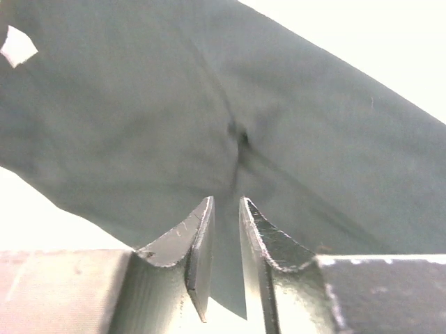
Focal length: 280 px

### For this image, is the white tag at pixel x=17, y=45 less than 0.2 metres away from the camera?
No

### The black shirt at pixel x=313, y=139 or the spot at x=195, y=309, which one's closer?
The spot at x=195, y=309

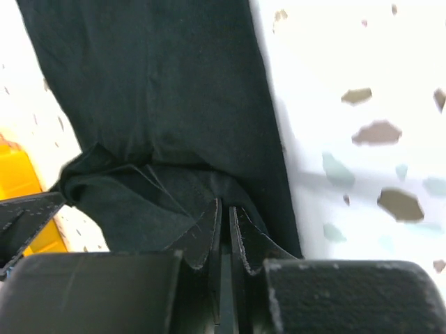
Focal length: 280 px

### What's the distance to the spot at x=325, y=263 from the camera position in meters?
0.033 metres

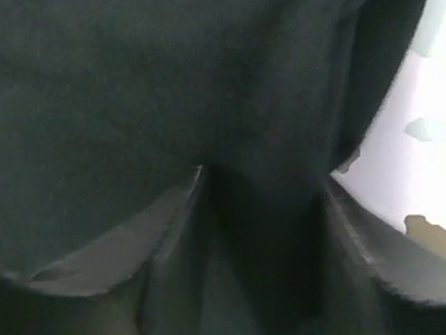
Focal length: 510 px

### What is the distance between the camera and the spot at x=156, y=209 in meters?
0.111 metres

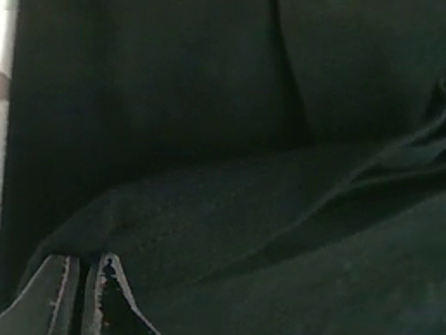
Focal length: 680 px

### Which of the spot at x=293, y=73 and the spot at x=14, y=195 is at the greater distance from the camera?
The spot at x=293, y=73

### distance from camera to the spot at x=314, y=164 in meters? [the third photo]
0.130 metres

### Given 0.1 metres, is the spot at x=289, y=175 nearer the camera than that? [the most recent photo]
No

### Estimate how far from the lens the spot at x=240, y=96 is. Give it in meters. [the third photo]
0.133 metres

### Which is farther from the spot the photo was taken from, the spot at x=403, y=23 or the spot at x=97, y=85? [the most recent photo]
The spot at x=403, y=23

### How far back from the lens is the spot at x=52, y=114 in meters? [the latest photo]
0.178 metres

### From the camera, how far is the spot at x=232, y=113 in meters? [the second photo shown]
0.161 metres

